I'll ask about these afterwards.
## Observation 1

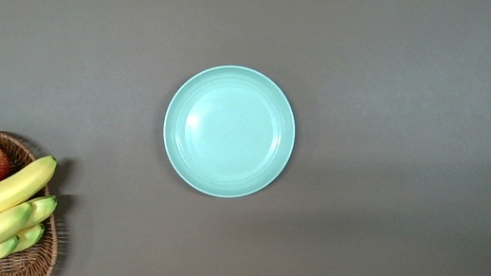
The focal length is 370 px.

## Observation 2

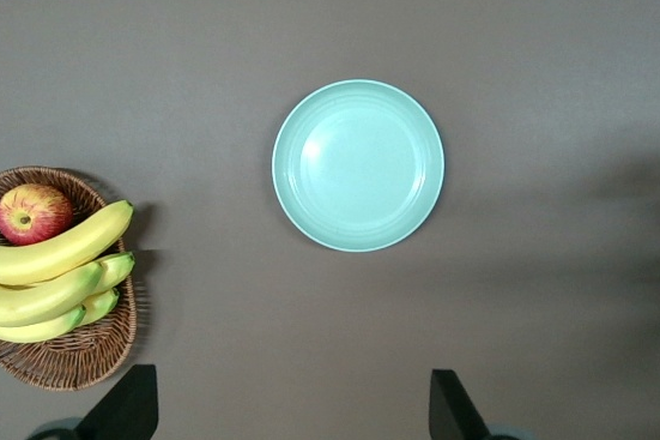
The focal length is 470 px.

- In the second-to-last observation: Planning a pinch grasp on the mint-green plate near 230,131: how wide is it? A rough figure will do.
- 200 mm
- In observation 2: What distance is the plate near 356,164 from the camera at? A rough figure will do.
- 555 mm
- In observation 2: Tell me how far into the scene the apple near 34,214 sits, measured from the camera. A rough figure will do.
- 509 mm
